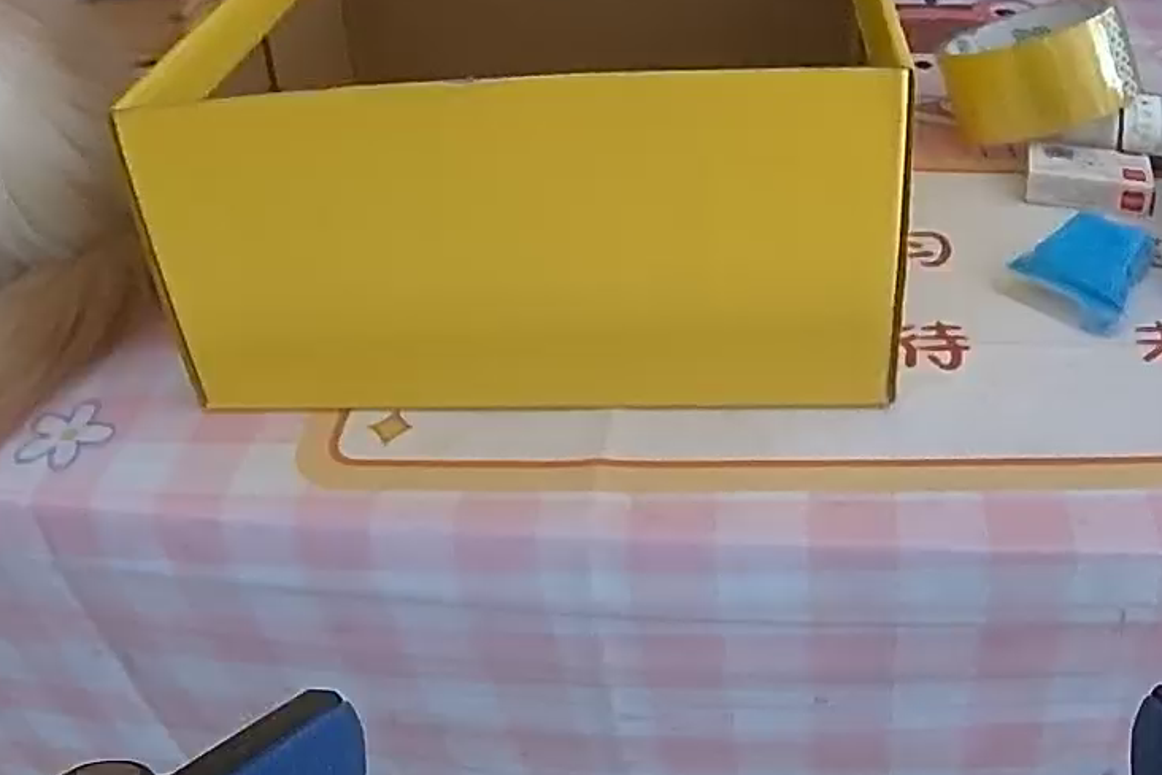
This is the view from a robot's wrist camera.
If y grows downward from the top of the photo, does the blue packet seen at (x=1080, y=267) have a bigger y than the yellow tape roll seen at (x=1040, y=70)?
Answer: Yes
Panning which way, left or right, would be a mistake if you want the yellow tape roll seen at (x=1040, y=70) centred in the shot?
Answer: Left
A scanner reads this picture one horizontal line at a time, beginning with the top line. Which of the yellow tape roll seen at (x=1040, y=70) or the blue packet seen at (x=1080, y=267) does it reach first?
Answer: The yellow tape roll
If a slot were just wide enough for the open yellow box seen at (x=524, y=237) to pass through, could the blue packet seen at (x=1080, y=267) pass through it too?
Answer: Yes
